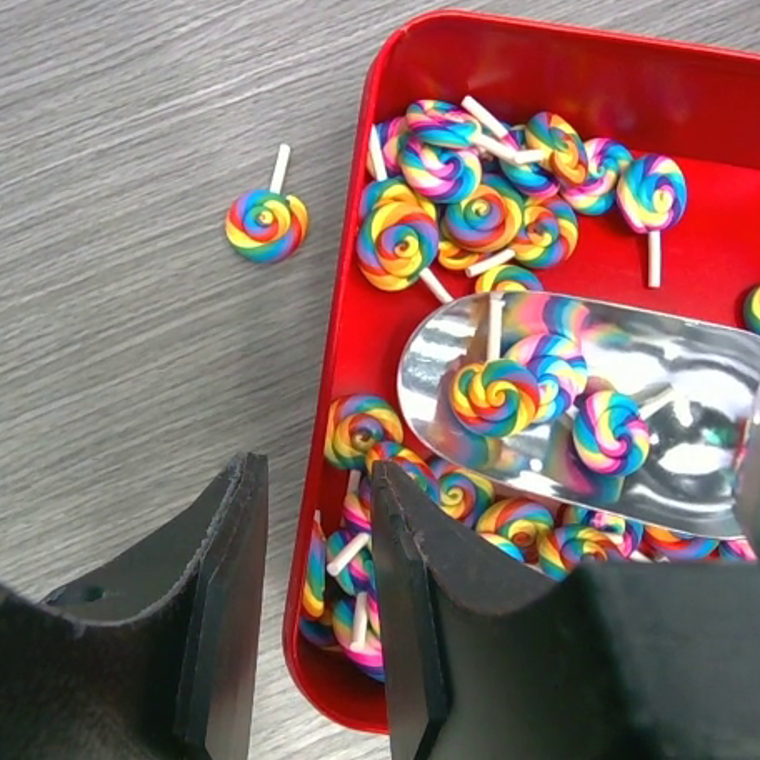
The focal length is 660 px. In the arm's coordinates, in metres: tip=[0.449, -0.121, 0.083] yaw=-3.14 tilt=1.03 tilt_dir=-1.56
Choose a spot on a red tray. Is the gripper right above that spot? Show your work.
Red tray: at (759, 130)
Where the gripper would land: (320, 479)
Error right in the picture ~ 0.136 m
Error up in the picture ~ 0.107 m
Picture right, in the arm's axes = (cos(yaw), sin(yaw)) = (cos(-3.14), sin(-3.14)) = (-1.000, -0.002)
Picture up, in the arm's axes = (-sin(yaw), cos(yaw)) = (0.002, -1.000)
Move = error right * picture right + error up * picture up = 0.136 * (-1.000, -0.002) + 0.107 * (0.002, -1.000) = (-0.136, -0.107) m
Target = tip + move = (0.449, -0.121) + (-0.136, -0.107) = (0.313, -0.228) m
Length of the move = sqrt((-0.136)**2 + (-0.107)**2) = 0.173 m
Lined up (within 0.02 m)? 0.173 >= 0.02, so no
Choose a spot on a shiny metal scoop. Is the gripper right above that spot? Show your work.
Shiny metal scoop: at (704, 369)
Where the gripper would land: (320, 479)
Error right in the picture ~ 0.114 m
Error up in the picture ~ 0.032 m
Picture right, in the arm's axes = (cos(yaw), sin(yaw)) = (cos(-3.14), sin(-3.14)) = (-1.000, -0.002)
Picture up, in the arm's axes = (-sin(yaw), cos(yaw)) = (0.002, -1.000)
Move = error right * picture right + error up * picture up = 0.114 * (-1.000, -0.002) + 0.032 * (0.002, -1.000) = (-0.114, -0.032) m
Target = tip + move = (0.449, -0.121) + (-0.114, -0.032) = (0.335, -0.153) m
Length of the move = sqrt((-0.114)**2 + (-0.032)**2) = 0.118 m
Lined up (within 0.02 m)? 0.118 >= 0.02, so no
